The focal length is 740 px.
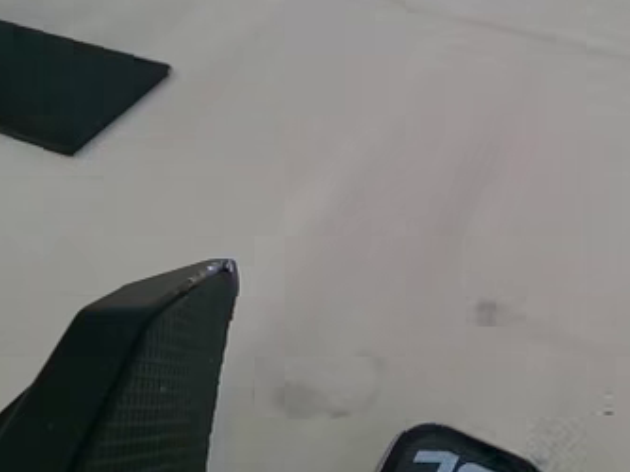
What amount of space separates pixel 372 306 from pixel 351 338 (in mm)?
12

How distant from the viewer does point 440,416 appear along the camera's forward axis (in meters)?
0.161

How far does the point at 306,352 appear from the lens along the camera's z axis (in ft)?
0.574

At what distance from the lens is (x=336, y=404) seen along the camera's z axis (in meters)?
0.164

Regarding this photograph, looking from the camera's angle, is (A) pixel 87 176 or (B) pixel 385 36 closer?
(A) pixel 87 176

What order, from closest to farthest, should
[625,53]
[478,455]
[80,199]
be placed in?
1. [478,455]
2. [80,199]
3. [625,53]

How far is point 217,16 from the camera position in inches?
11.73

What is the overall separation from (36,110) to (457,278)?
0.480 feet

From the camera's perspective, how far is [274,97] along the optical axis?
0.835ft

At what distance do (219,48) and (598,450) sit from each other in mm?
197

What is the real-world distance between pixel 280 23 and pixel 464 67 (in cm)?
7.6

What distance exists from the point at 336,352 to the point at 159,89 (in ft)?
0.417

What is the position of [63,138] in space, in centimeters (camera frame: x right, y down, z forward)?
(-7.6, -3.0, 23.6)

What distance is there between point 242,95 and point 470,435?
5.84 inches

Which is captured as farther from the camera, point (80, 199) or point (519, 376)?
point (80, 199)

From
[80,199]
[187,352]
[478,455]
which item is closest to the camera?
[187,352]

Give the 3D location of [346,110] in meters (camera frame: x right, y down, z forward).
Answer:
(0.011, -0.042, 0.249)

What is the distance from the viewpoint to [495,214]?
210mm

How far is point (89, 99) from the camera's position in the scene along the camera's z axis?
25.2cm

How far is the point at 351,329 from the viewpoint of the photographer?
18.0cm

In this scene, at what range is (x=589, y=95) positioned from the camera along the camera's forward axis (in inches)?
10.11

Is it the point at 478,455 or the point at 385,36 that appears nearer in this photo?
the point at 478,455

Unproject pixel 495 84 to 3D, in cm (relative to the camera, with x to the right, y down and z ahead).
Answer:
(6.5, -5.5, 26.2)
